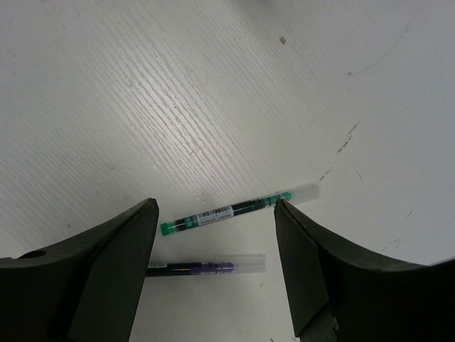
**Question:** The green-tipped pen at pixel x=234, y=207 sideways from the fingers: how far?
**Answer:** Right: 1.2 centimetres.

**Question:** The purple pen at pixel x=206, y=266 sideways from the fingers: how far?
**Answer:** Left: 1.1 centimetres.

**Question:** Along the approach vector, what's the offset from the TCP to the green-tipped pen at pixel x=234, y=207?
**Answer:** 4.4 centimetres.

